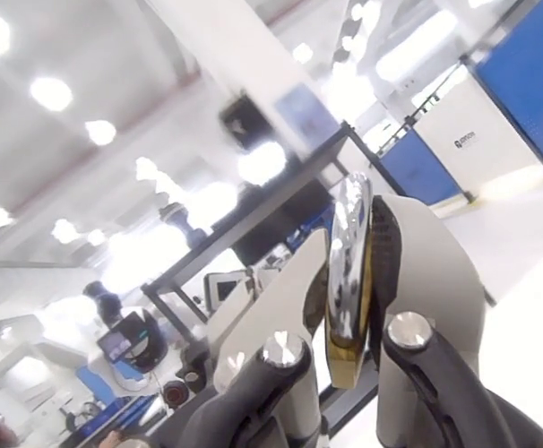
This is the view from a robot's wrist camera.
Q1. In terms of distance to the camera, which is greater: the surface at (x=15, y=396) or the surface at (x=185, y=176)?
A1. surface at (x=185, y=176)

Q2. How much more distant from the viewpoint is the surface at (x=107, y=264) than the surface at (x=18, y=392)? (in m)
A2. 1.62

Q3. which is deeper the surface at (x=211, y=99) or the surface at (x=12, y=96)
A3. surface at (x=211, y=99)

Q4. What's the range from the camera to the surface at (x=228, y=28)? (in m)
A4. 3.53

